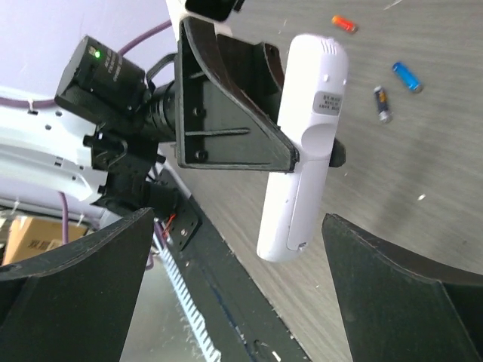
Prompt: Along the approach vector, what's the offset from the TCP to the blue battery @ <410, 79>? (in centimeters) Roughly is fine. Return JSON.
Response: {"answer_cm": 18}

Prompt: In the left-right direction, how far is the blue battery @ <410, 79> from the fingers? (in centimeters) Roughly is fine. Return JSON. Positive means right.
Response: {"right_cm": 17}

